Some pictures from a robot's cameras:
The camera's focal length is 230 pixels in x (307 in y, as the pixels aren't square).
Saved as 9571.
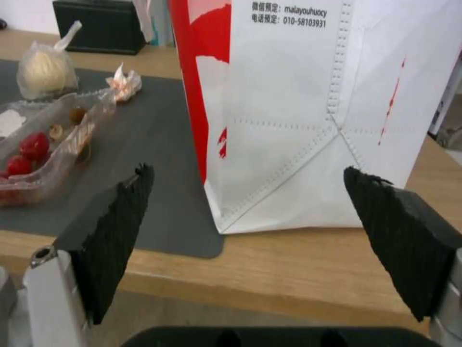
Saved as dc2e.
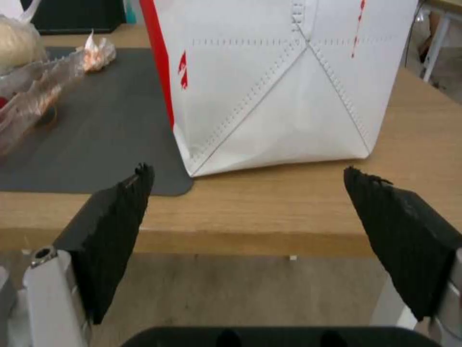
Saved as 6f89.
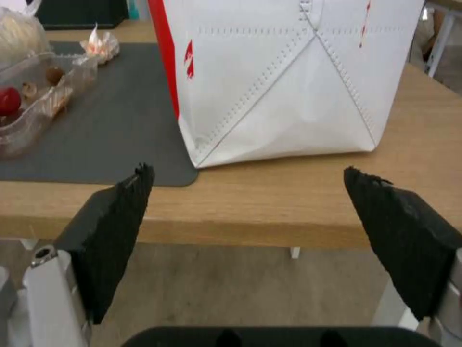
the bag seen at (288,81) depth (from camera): 20 cm
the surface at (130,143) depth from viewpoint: 28 cm
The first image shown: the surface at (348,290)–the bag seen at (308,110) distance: 14 cm
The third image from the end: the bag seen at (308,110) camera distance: 20 cm
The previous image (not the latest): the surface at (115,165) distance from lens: 26 cm
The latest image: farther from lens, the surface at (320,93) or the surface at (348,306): The surface at (348,306)
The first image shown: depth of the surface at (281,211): 24 cm
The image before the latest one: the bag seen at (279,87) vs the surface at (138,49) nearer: The bag seen at (279,87)
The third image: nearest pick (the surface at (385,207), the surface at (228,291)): The surface at (385,207)
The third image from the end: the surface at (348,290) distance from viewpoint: 23 cm
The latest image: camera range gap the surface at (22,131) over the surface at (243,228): 6 cm
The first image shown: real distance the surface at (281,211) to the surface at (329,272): 7 cm
